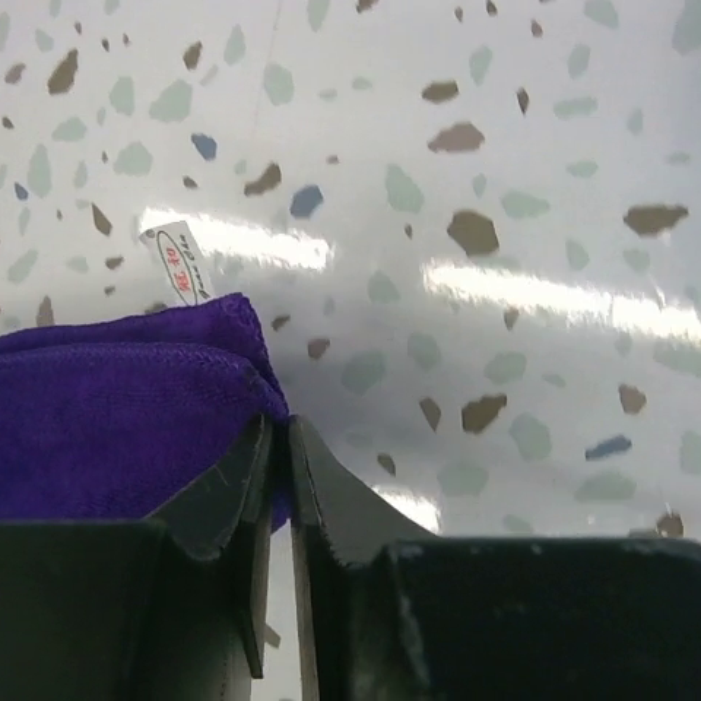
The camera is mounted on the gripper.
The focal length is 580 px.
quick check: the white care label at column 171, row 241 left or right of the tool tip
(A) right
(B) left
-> B
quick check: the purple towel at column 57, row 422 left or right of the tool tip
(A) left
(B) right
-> A
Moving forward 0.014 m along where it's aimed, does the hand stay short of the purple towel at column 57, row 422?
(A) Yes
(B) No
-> A
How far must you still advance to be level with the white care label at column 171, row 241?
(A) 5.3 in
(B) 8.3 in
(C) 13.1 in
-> A
